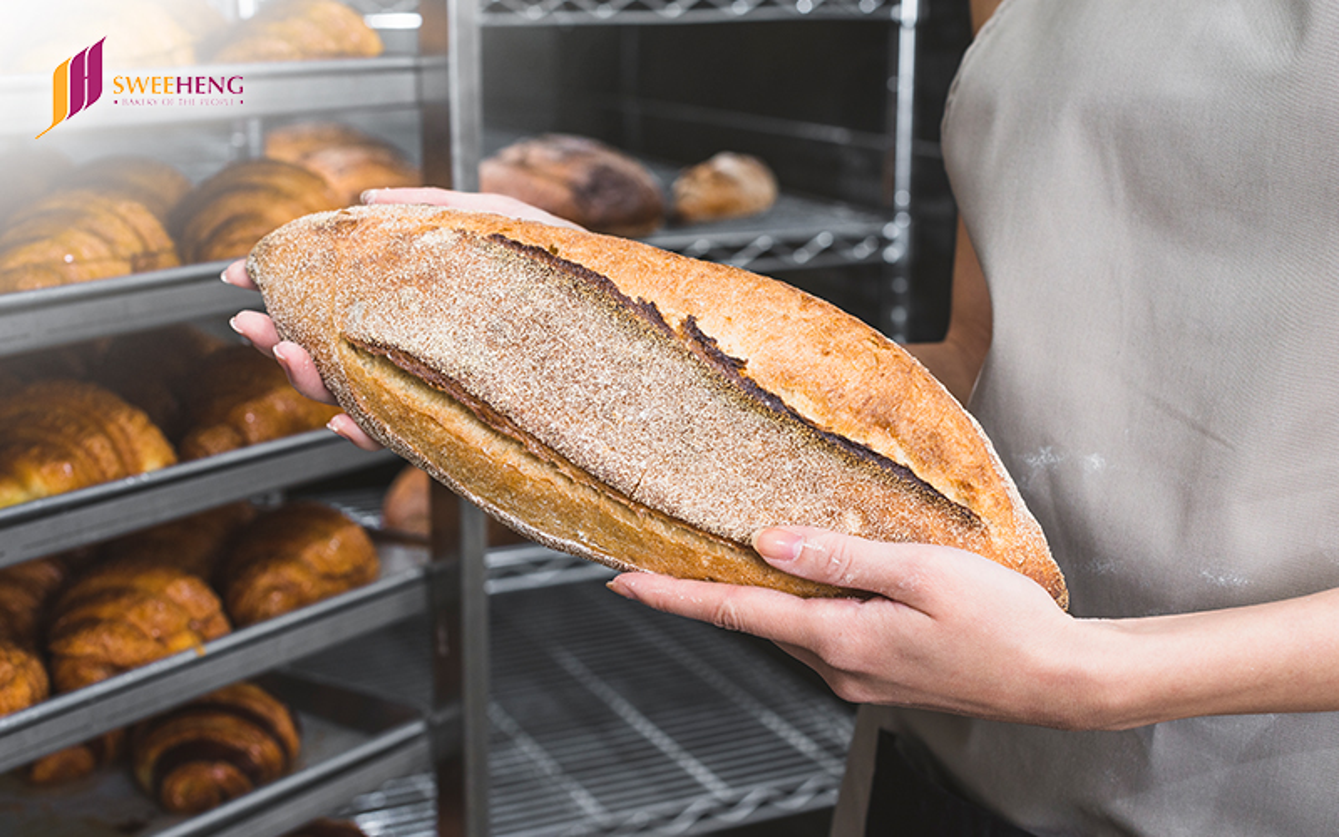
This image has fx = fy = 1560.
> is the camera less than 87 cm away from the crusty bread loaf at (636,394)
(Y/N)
Y
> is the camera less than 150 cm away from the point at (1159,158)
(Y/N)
Y
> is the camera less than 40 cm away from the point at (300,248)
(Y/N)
N
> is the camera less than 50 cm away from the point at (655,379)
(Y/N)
N
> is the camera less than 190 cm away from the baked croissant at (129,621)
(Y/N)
Y
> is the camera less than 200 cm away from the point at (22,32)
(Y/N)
Y
